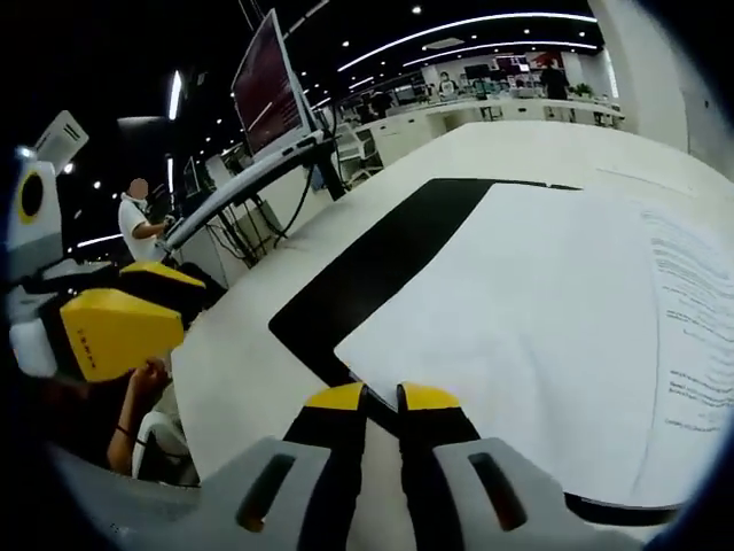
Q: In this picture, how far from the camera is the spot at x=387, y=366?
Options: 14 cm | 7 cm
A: 14 cm
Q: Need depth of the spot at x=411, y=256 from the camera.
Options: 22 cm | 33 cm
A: 22 cm
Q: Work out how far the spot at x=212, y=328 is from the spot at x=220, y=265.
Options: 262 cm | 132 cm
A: 132 cm
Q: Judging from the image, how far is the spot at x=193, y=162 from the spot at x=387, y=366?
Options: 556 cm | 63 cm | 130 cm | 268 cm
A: 130 cm
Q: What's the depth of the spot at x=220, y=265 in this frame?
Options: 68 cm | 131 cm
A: 131 cm
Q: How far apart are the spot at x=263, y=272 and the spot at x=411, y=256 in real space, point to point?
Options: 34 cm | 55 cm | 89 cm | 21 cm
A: 21 cm
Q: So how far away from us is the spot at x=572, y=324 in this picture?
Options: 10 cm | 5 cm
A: 10 cm
